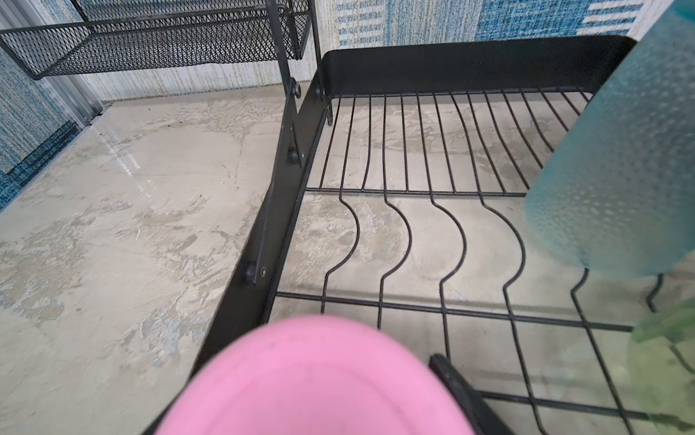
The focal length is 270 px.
For this photo, is the point at 528,92 or the point at 94,342 closer to the camera? Tell me briefly.
The nearer one is the point at 94,342.
distance from the point at 94,342 to the point at 226,82? (in inches) Tell me briefly.
That's roughly 15.0 inches.
With the point at 596,402 as zero, what's the depth of the point at 226,82? (in inches) Tell me briefly.
Roughly 11.4 inches.
The point at 357,295: less than 4 inches from camera? Reply YES or NO.
NO
Estimate depth: the point at 17,257. (in inches) Tell me briefly.
Roughly 9.1 inches.
Calculate the distance from the point at 528,92 to the point at 17,257. (in inches) Tell me briefly.
About 20.9 inches.
How far would I have to move to get from the point at 596,402 to the point at 357,295 in a straight line? (in inches) Tell me briefly.
About 4.9 inches.
what depth is the point at 640,277 at
(in inches) Tell me briefly.
Around 6.6 inches.
